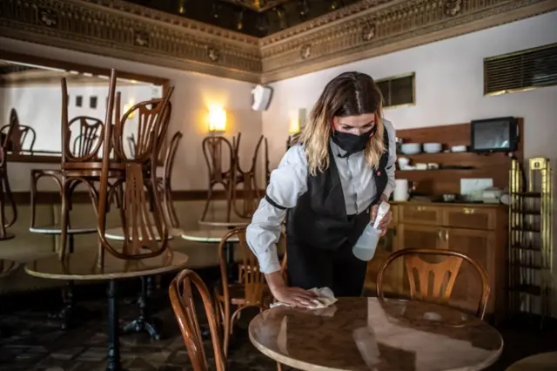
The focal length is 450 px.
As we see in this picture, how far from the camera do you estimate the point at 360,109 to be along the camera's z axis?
158 cm

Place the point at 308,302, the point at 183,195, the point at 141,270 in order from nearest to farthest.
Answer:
1. the point at 308,302
2. the point at 141,270
3. the point at 183,195

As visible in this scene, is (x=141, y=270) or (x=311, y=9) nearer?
(x=141, y=270)

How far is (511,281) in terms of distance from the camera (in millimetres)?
3875

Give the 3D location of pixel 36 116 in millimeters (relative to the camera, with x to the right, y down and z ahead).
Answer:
(-2562, -731, 4781)

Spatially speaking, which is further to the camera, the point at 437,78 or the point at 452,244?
the point at 437,78

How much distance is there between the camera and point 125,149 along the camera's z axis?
5.55m

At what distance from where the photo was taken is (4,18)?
4590mm

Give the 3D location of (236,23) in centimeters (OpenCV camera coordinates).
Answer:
(-60, -229, 641)

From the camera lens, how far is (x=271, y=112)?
6.82 metres

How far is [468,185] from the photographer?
4.51m

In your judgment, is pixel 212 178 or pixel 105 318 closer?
pixel 105 318

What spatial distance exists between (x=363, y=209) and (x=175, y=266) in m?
1.18

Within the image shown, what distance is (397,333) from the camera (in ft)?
4.24

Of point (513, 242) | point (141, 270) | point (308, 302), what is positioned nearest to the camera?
point (308, 302)

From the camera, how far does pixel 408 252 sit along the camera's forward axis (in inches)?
78.9

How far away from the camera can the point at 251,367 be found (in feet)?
9.38

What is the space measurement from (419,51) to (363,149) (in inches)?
148

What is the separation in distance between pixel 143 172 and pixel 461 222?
275 cm

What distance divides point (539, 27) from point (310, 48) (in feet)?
9.57

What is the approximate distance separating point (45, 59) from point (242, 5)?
2.74 metres

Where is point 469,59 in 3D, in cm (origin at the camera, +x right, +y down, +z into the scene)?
(191, -126, 453)

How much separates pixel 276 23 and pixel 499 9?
315cm
